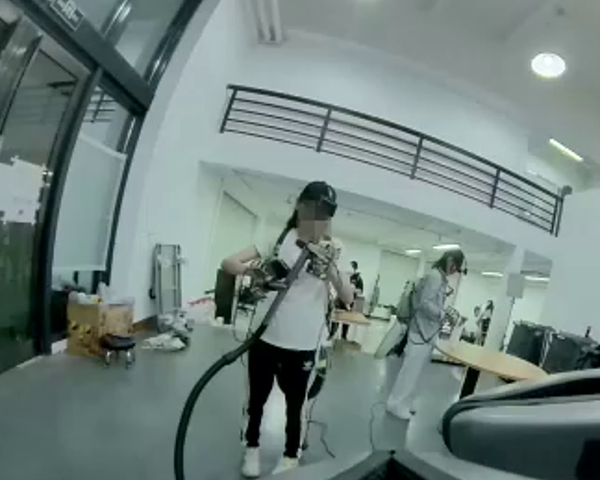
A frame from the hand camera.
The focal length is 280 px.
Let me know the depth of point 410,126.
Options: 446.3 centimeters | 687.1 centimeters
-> 446.3 centimeters
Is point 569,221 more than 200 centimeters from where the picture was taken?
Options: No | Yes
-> Yes
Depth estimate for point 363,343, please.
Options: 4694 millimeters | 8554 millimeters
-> 4694 millimeters
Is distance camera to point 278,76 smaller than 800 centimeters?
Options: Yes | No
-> Yes
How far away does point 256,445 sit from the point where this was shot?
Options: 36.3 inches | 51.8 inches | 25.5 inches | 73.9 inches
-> 51.8 inches
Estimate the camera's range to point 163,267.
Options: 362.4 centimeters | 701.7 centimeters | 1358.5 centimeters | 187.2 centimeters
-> 362.4 centimeters
